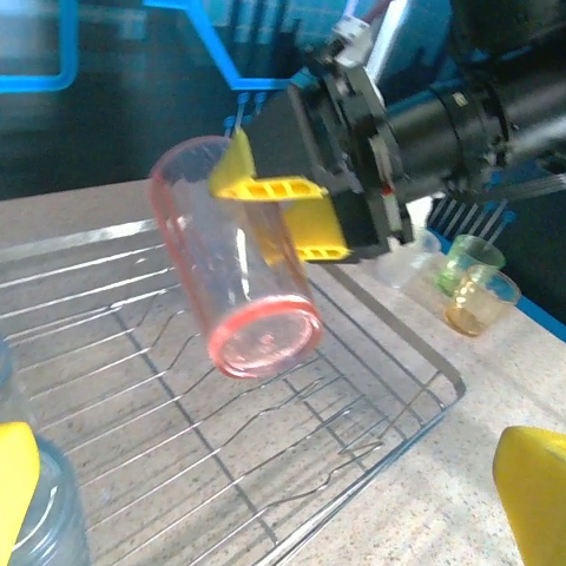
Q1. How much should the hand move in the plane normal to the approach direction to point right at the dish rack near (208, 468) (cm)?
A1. left: 4.8 and down: 25.1

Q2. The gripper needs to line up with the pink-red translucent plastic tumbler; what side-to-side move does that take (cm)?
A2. left: 1.8

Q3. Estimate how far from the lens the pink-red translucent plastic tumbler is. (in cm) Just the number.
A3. 24.4

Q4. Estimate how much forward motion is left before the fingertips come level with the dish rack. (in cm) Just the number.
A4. 21.2

